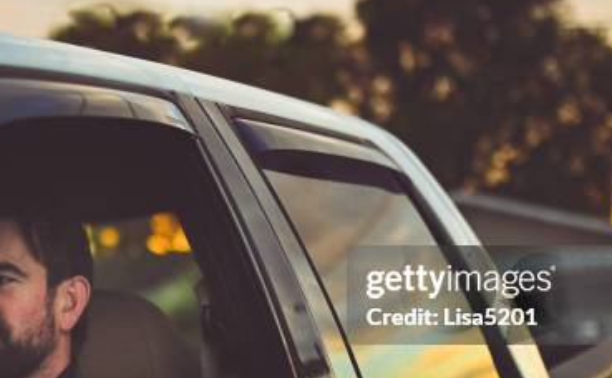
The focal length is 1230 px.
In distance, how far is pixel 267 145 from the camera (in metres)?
2.07

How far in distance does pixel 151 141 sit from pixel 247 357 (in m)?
0.38

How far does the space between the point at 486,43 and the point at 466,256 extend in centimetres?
4450

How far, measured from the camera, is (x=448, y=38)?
46.7 meters

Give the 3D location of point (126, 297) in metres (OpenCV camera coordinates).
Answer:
(-0.35, 0.21, 2.42)

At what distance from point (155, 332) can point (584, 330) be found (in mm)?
1349

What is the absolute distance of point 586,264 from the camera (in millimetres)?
2804

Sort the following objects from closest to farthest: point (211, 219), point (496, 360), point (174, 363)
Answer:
point (211, 219) → point (174, 363) → point (496, 360)

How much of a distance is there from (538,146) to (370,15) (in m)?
8.03

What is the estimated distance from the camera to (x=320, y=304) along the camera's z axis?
2024mm

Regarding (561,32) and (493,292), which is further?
(561,32)

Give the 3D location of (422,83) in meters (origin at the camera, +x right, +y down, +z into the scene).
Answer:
(4.38, -3.98, 46.63)

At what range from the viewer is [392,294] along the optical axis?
2329 millimetres

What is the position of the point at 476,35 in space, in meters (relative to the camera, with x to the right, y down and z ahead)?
(6.41, -5.77, 46.53)

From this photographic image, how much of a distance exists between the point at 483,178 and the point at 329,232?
44692mm

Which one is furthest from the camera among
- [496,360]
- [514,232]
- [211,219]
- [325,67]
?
[325,67]

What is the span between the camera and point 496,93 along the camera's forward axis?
46.2 metres

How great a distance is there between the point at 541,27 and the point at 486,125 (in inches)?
169

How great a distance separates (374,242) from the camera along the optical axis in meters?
2.37

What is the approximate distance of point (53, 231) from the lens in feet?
6.82

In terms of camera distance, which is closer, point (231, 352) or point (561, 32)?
point (231, 352)

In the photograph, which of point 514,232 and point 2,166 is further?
point 514,232

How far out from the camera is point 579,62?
156 ft
